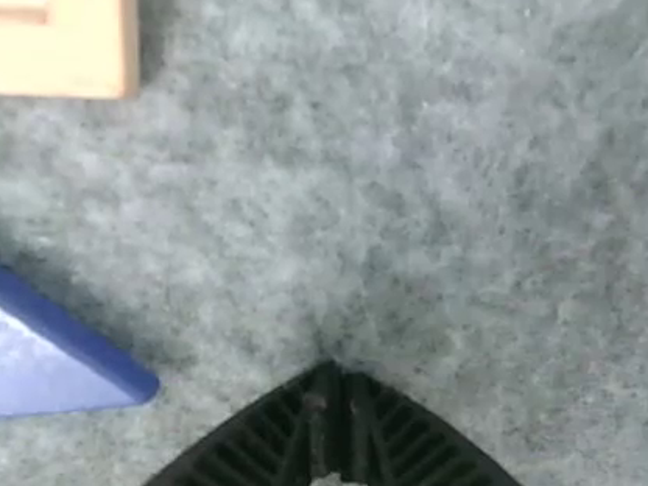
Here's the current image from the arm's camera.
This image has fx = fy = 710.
Question: please estimate depth for point x=192, y=122
I need it in mm. Reply in plain English.
Answer: Relative to the camera, point x=192, y=122 sits at a depth of 115 millimeters.

Question: please estimate depth for point x=3, y=41
I need it in mm. Reply in plain English.
Answer: Relative to the camera, point x=3, y=41 sits at a depth of 102 millimeters.

Question: please estimate depth for point x=52, y=324
I need it in mm. Reply in plain English.
Answer: Relative to the camera, point x=52, y=324 sits at a depth of 116 millimeters.

Question: please estimate depth for point x=234, y=338
I need it in mm. Reply in plain English.
Answer: Relative to the camera, point x=234, y=338 sits at a depth of 124 millimeters.

Question: please estimate depth for point x=447, y=468
I need it in mm. Reply in plain English.
Answer: Relative to the camera, point x=447, y=468 sits at a depth of 97 millimeters.

Question: please estimate depth for point x=66, y=55
I need it in mm. Reply in plain English.
Answer: Relative to the camera, point x=66, y=55 sits at a depth of 103 millimeters.

Question: i need the depth for point x=102, y=237
I need it in mm. Reply in plain English.
Answer: From the lens, point x=102, y=237 is about 121 millimeters away.

Question: I need the actual distance from point x=3, y=41 to point x=234, y=338, not the on-screen one. I need it in mm. Reply in plain English.
Answer: The vector from point x=3, y=41 to point x=234, y=338 has a length of 57 millimeters.

